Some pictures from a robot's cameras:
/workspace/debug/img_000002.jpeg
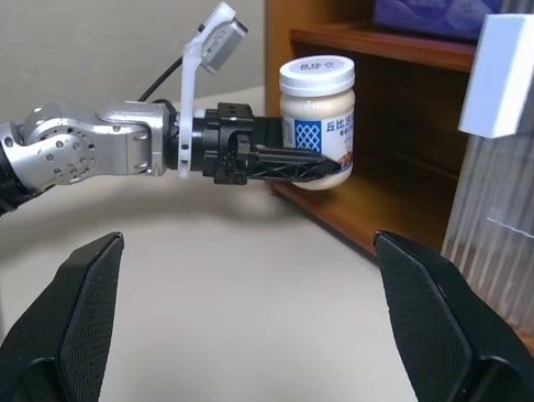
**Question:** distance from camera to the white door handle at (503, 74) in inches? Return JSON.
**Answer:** {"answer_in": 7.9}

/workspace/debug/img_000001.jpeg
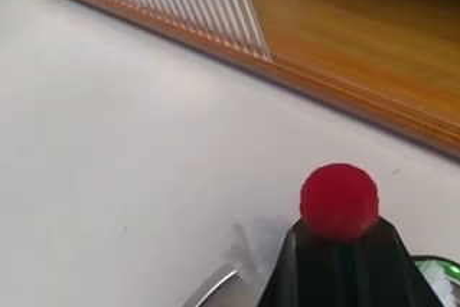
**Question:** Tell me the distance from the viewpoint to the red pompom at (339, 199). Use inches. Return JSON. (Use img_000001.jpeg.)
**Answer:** {"answer_in": 3.7}

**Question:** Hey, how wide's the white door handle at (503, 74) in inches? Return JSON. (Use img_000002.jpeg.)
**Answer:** {"answer_in": 1.1}

